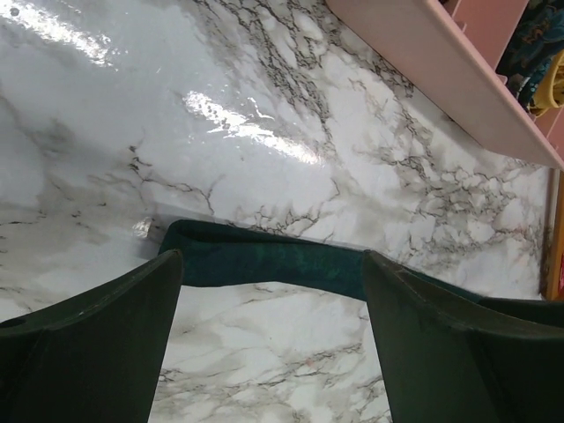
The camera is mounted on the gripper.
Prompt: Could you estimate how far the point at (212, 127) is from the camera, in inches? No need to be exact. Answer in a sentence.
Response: From the viewpoint of this photo, the point at (212, 127) is 8 inches away.

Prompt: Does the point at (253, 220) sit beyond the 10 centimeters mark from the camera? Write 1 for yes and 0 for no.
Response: 1

